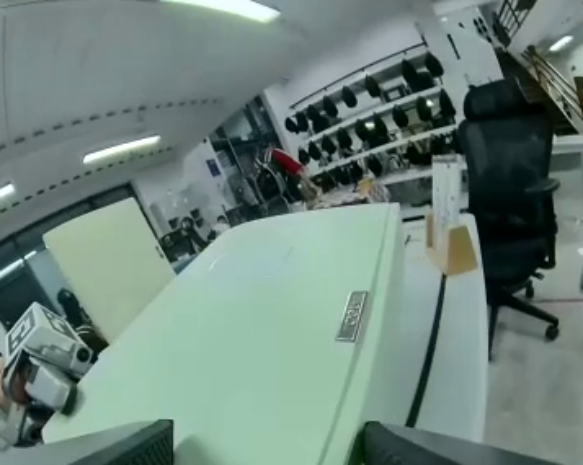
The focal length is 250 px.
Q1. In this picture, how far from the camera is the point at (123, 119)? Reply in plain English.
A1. The camera is separated from the point at (123, 119) by 2.982 m.

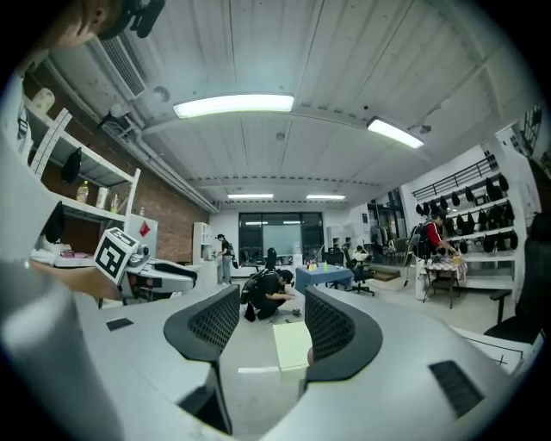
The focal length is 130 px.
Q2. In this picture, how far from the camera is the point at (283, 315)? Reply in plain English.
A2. The camera is separated from the point at (283, 315) by 1.902 m.

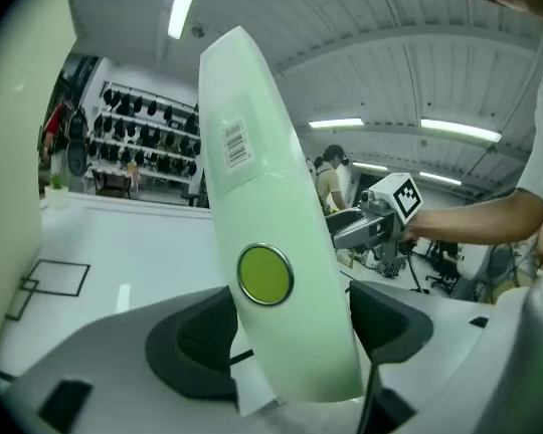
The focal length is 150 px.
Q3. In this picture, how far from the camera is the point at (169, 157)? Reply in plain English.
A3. The camera is separated from the point at (169, 157) by 2.442 m.

